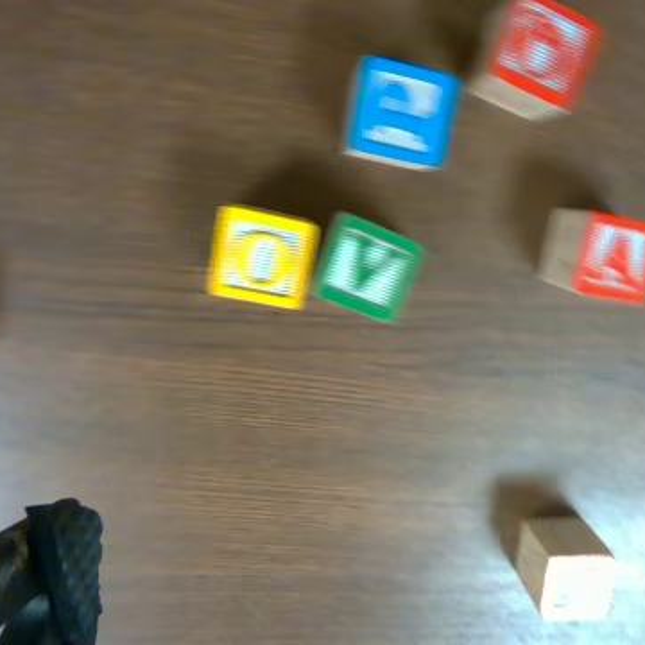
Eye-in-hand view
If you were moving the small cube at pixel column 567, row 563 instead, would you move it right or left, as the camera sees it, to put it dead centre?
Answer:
left
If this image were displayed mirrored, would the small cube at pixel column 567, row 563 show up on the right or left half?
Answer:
left
